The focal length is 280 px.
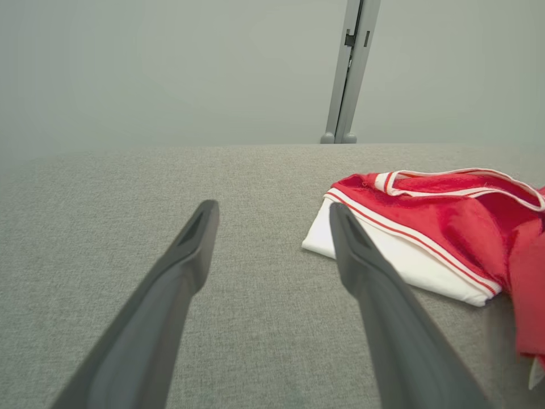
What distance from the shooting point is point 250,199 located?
0.962 feet

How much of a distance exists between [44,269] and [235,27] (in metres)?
0.602

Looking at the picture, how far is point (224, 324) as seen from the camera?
18.7cm

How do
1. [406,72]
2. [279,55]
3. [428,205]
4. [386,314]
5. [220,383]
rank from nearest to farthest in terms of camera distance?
[386,314] < [220,383] < [428,205] < [279,55] < [406,72]

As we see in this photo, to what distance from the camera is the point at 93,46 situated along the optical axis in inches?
22.84

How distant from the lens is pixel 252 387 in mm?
161

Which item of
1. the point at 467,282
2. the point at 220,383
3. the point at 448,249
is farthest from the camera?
the point at 448,249

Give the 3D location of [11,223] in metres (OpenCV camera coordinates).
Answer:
(-0.253, 0.019, 0.255)

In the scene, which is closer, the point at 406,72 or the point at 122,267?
the point at 122,267

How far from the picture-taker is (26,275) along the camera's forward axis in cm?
20.7

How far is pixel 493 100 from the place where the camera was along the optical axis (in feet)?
2.595

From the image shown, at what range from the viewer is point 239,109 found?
71.6cm

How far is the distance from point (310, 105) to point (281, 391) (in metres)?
0.694

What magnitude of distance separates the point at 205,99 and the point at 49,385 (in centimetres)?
65.4

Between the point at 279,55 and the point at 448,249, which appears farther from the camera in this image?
the point at 279,55

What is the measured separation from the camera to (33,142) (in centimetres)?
68.6

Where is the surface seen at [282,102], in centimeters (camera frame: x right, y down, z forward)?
(2.6, -26.9, 72.1)

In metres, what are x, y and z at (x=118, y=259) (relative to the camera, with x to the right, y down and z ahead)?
(-0.125, 0.045, 0.223)

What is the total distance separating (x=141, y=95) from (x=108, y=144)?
172 millimetres

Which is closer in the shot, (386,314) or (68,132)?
(386,314)

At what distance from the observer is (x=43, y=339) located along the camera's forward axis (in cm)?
17.1

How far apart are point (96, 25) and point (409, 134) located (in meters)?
0.854

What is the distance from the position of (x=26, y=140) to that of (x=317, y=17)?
789mm
